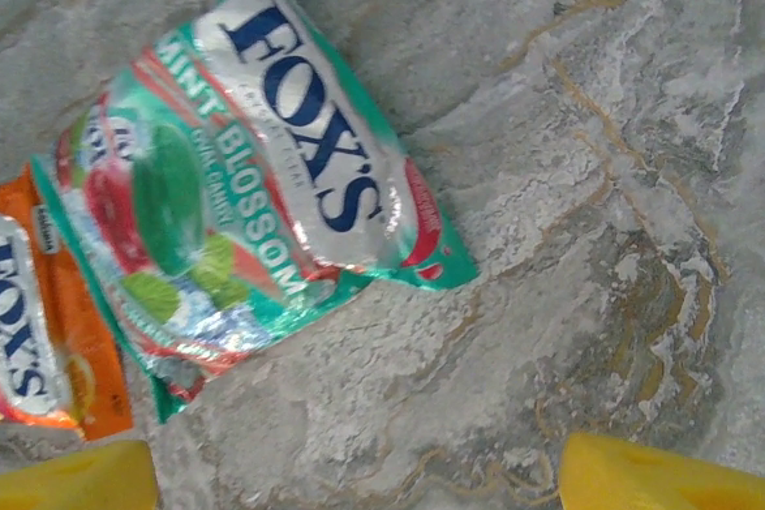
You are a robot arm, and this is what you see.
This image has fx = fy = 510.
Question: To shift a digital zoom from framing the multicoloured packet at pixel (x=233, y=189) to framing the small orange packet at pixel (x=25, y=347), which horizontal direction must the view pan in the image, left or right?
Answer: Left.

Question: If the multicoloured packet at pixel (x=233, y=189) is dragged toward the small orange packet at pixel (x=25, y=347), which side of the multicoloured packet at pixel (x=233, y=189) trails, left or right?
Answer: Right.

